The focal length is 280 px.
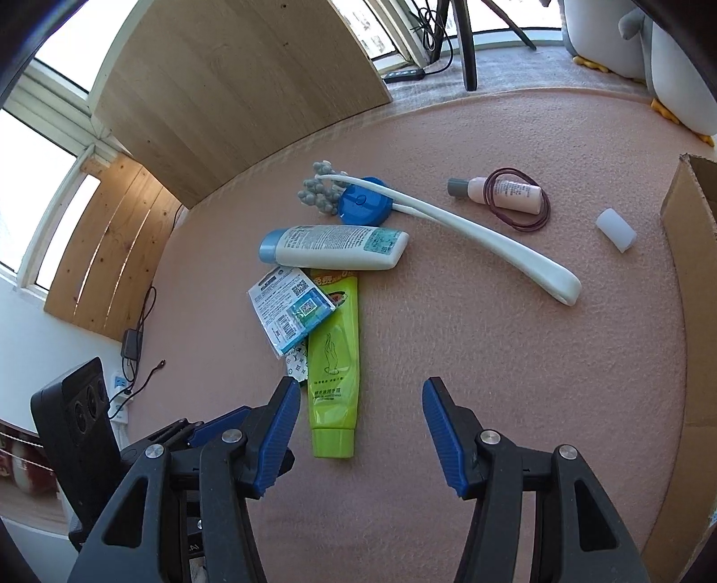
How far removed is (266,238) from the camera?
25.4 centimetres

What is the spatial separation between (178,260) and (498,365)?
0.589 m

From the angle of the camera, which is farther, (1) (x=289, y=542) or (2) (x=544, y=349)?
(1) (x=289, y=542)

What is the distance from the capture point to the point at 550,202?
156 mm

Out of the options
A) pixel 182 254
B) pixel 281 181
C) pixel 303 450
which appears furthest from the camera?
pixel 182 254

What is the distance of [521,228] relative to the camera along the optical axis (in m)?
0.161

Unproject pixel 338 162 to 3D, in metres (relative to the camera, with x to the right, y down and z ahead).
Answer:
(-0.026, -0.177, 0.297)

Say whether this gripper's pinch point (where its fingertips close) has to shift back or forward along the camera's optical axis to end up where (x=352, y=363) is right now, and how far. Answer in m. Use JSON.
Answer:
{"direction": "forward", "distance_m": 0.054}

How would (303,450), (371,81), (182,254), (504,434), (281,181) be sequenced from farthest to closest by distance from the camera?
(182,254)
(281,181)
(371,81)
(303,450)
(504,434)

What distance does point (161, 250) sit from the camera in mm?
579

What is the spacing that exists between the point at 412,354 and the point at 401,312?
0.032 meters

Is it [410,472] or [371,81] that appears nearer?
[410,472]

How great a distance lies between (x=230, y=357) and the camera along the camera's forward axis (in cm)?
27.6

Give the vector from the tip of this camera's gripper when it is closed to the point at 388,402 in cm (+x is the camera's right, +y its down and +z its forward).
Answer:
(1.8, 2.3, 4.5)

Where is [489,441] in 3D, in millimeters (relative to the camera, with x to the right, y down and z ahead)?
(40, 40, 72)

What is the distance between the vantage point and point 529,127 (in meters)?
0.181

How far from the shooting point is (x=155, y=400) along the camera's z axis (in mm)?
359

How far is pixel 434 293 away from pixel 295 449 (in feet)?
0.523

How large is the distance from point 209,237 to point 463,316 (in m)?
0.435

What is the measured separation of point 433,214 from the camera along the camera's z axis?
0.173m

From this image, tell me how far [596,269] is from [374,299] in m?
0.163

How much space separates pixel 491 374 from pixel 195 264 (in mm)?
467

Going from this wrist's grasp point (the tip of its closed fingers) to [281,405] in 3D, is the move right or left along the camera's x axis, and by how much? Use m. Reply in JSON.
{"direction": "left", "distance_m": 0.030}

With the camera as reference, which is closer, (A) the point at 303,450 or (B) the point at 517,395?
(B) the point at 517,395

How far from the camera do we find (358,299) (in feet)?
0.703

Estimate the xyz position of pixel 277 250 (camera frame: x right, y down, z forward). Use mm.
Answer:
(-75, -55, 238)

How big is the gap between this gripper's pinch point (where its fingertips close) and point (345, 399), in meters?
0.050
